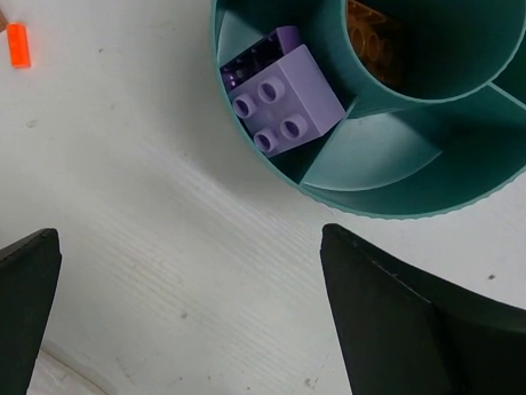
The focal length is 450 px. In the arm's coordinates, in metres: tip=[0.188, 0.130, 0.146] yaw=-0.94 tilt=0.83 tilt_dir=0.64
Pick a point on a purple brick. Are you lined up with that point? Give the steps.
Purple brick: pixel (288, 105)
Spot straight below the gripper: (200, 200)
Error right in the image ≈ 0.035 m
Error up in the image ≈ 0.043 m
Image right, in the arm's axes = (cos(yaw), sin(yaw)) = (cos(-0.94), sin(-0.94)) = (0.590, -0.808)
Image up, in the arm's axes = (-sin(yaw), cos(yaw)) = (0.808, 0.590)
Move = error right * image right + error up * image up = 0.035 * (0.590, -0.808) + 0.043 * (0.808, 0.590) = (0.055, -0.003) m
Target = tip + move = (0.188, 0.130) + (0.055, -0.003) = (0.243, 0.127) m
Distance to move = sqrt(0.055^2 + (-0.003)^2) = 0.055 m
Lined up (within 0.02 m)? 0.055 >= 0.02, so no
